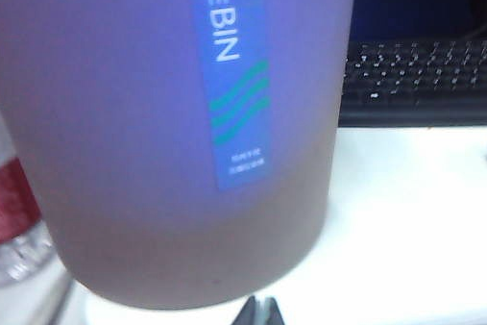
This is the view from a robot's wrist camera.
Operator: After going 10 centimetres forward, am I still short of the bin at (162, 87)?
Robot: No
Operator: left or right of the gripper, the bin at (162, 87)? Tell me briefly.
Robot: To bring the tool in line with the bin at (162, 87), nudge it left.
